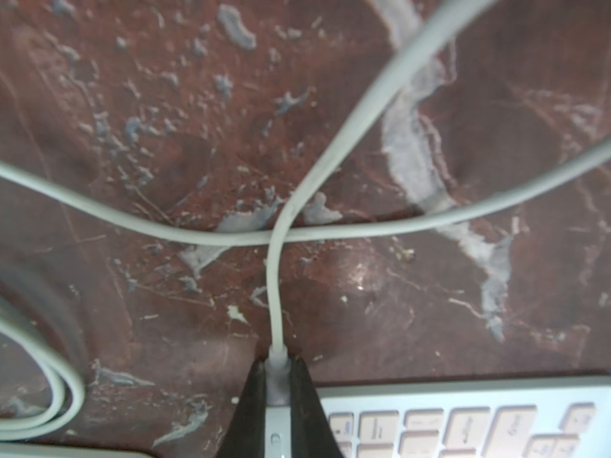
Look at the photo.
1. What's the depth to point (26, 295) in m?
0.075 meters
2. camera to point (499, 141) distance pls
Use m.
0.074 meters
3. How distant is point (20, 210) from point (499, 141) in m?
0.135 meters
